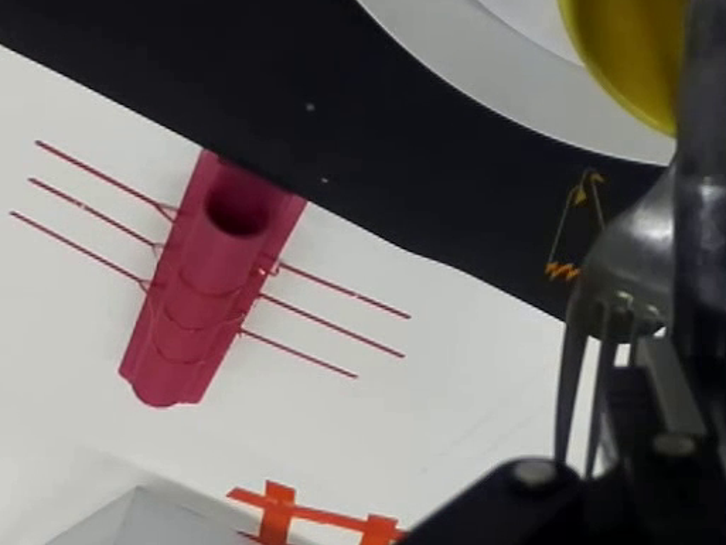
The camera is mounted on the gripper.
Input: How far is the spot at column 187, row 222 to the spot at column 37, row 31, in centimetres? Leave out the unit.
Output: 9.0
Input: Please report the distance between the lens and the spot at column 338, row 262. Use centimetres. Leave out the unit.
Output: 42.4
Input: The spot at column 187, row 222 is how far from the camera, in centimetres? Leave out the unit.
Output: 41.0
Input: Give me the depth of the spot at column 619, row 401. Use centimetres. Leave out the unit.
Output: 14.0
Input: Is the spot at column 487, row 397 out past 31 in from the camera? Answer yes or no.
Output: No
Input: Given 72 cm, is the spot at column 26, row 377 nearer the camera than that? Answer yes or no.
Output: Yes
